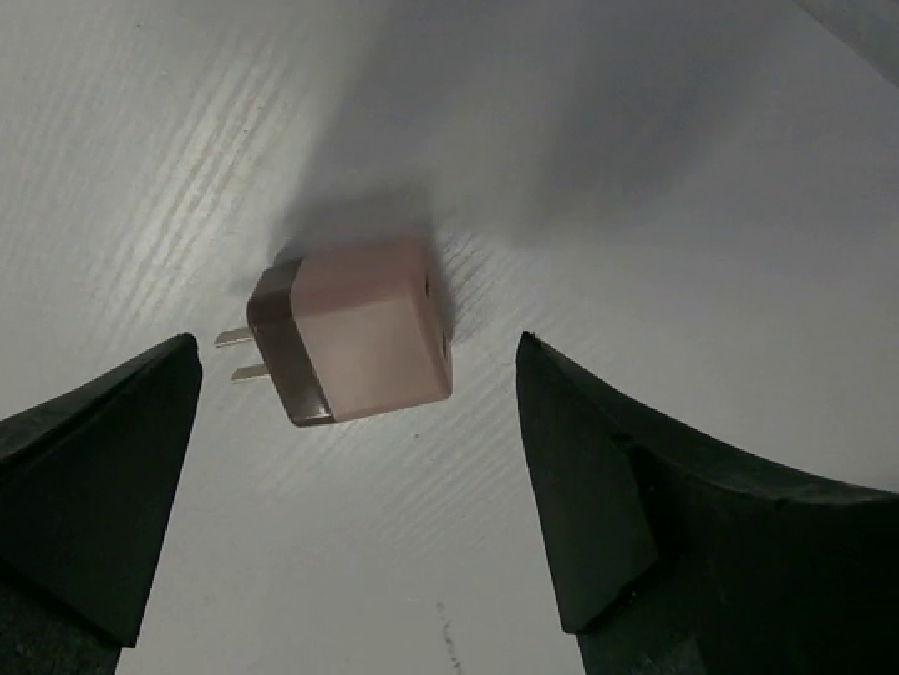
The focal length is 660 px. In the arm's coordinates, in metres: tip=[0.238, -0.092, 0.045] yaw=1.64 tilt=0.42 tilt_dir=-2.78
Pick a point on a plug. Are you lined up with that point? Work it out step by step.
Plug: pixel (348, 328)
Where the gripper would land: (363, 319)
Offset right in the image ≈ -0.003 m
Offset up in the image ≈ -0.003 m
Image right, in the arm's axes = (cos(yaw), sin(yaw)) = (cos(1.64), sin(1.64)) = (-0.069, 0.998)
Image up, in the arm's axes = (-sin(yaw), cos(yaw)) = (-0.998, -0.069)
Move = offset right * image right + offset up * image up = -0.003 * (-0.069, 0.998) + (-0.003) * (-0.998, -0.069) = (0.003, -0.003) m
Target = tip + move = (0.238, -0.092) + (0.003, -0.003) = (0.241, -0.095) m
Distance to move = sqrt(0.003^2 + (-0.003)^2) = 0.004 m
Lined up (within 0.02 m)? 0.004 < 0.02, so yes
